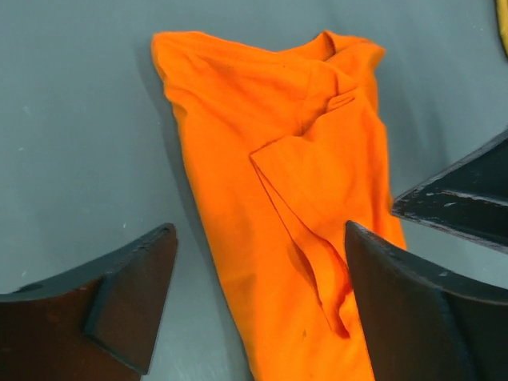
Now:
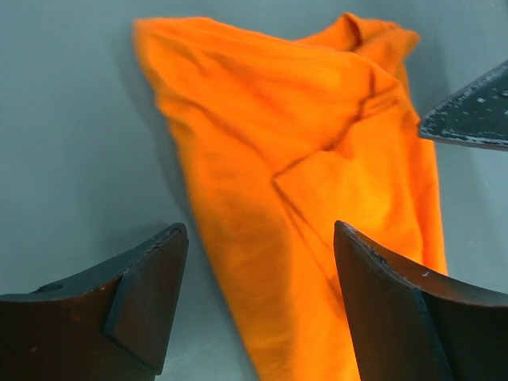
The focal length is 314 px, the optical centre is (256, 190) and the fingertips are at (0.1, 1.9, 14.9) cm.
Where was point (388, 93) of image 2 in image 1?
[349, 93]
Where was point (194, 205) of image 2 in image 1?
[187, 170]
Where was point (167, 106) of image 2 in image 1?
[171, 94]
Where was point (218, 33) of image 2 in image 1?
[210, 42]
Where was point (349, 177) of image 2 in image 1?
[312, 157]
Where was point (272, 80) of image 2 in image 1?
[251, 79]
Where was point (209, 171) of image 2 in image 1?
[199, 144]
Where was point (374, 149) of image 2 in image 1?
[336, 136]
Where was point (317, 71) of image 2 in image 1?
[288, 73]
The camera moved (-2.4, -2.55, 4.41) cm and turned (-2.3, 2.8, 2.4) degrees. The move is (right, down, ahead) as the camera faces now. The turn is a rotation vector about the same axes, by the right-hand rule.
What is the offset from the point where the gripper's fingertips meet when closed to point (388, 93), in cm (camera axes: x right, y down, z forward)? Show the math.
Same point in image 1: (349, 93)
Lens distortion: small
Corrected for the turn = (349, 93) rotated by (2.3, -2.8, -2.4) degrees = (329, 77)
Parallax in x = 329 − 388 = -59 px
Pixels from centre = 329 − 256 = 73 px
Depth = (focal length × move right − pixels from centre × move ahead) ÷ parallax = (314 × (-2.4) − 73 × 4.41) ÷ (-59) = (-753.6 − 321.93) ÷ (-59) = -1075.53 ÷ (-59) = 18.2 cm
Right of the camera = (x − centre x) × depth ÷ focal length = (388 − 256) × 18.2 ÷ 314 = 7.7 cm
Down from the camera = (y − centre y) × depth ÷ focal length = (93 − 190) × 18.2 ÷ 314 = -5.6 cm
From the fingertips = (right, down, depth) − fingertips = (7.7, -5.6, 18.2) − (0.1, 1.9, 14.9) = (7.6, -7.5, 3.3) cm
Between the fingers? no
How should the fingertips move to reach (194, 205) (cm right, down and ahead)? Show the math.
Same point in image 1: (187, 170)
Lens distortion: small
Corrected for the turn = (187, 170) rotated by (2.3, -2.8, -2.4) degrees = (169, 160)
Parallax in y = 160 − 205 = -45 px
Pixels from centre = 160 − 190 = -30 px
Depth = (focal length × move down − pixels from centre × move ahead) ÷ parallax = (314 × (-2.55) − (-30) × 4.41) ÷ (-45) = (-800.7 − (-132.3)) ÷ (-45) = -668.4 ÷ (-45) = 14.9 cm
Right of the camera = (x − centre x) × depth ÷ focal length = (194 − 256) × 14.9 ÷ 314 = -2.9 cm
Down from the camera = (y − centre y) × depth ÷ focal length = (205 − 190) × 14.9 ÷ 314 = 0.7 cm
From the fingertips = (right, down, depth) − fingertips = (-2.9, 0.7, 14.9) − (0.1, 1.9, 14.9) = (-3.0, -1.2, 0.0) cm
Between the fingers? maybe
